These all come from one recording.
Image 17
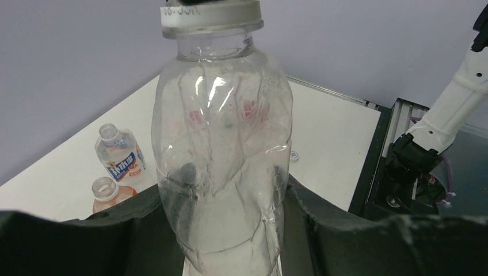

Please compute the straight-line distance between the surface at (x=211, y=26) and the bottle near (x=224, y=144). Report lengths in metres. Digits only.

0.033

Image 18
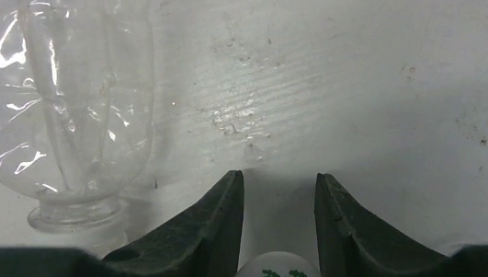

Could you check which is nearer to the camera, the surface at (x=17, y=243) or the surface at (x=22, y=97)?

surface at (x=22, y=97)

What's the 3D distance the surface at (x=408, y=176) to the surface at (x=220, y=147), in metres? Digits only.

0.072

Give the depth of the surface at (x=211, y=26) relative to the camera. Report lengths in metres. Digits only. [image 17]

0.067

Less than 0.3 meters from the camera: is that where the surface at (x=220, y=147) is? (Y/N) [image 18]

Y.

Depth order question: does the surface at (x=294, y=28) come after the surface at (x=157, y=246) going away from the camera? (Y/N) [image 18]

Y.

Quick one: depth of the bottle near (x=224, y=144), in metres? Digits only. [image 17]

0.076

